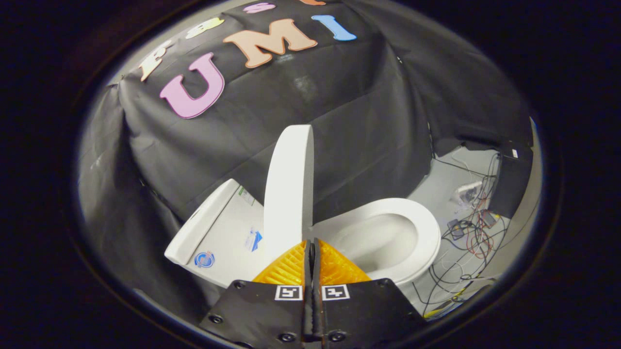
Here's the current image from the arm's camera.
Query: Is the tank at (220,228) or is point (292,102) the farther one from the camera?
Result: point (292,102)
Query: point (254,215) or point (361,115) nearer to camera
Result: point (254,215)
Query: Which has the lower depth value, point (378,134) or point (242,184)?
Result: point (242,184)
Query: How far off is the floor at (446,182) from whoever took this picture (centimeters)? Roughly is fine.
Result: roughly 74 centimeters
Query: What distance separates point (258,263) from the camera (centimeters)? Roughly is fine.
Result: roughly 33 centimeters
Query: How far back from the lens is point (443,210) (centimeters)? Roughly is fine.
Result: roughly 61 centimeters
